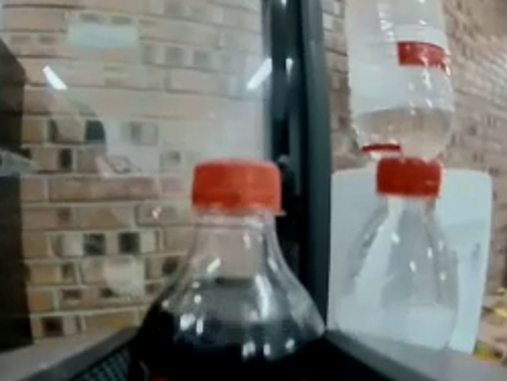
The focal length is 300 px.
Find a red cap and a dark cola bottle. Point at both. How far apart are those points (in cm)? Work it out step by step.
Red cap: at (240, 185), depth ≈ 8.8 cm
Dark cola bottle: at (228, 359), depth ≈ 7.0 cm
Gap across the image ≈ 4.4 cm
Depth gap = 8.8 - 7.0 = 1.8 cm
Distance = √(gap across the image² + depth gap²) = √(4.4² + 1.8²) = 4.8 cm
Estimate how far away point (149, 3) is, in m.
0.226
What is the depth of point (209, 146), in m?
0.248
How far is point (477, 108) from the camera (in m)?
1.131
